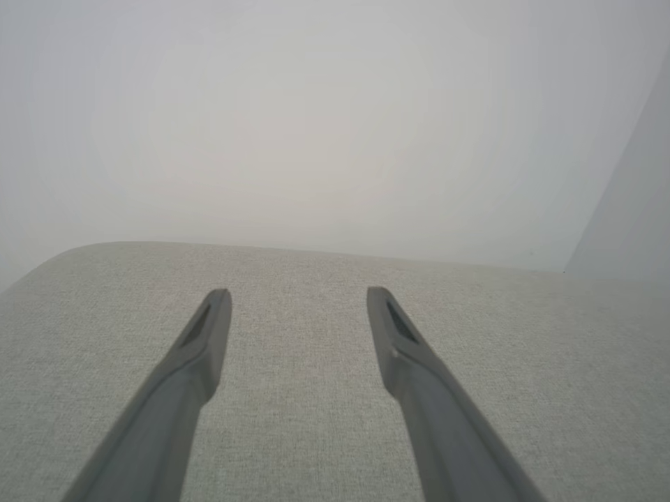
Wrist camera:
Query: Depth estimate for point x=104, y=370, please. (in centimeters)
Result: 24.9
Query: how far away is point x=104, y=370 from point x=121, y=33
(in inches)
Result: 21.8
